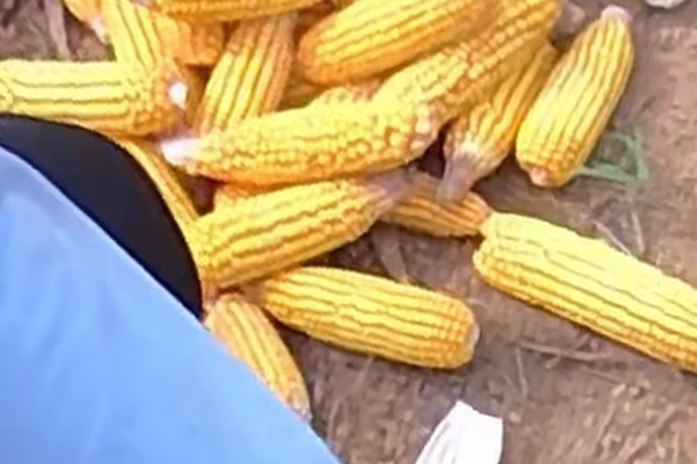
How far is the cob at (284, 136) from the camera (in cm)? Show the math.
Edge pixels: (163, 157), (441, 119)
Physical size ≈ 18.6 cm
Size in pixels = √((441 - 163)² + (157 - 119)²) = 281 px
Focal length ≈ 1260 px
Distance from the camera = focal length · physical size / size in pixels = 1260 · 18.6 / 281 = 83.4 cm
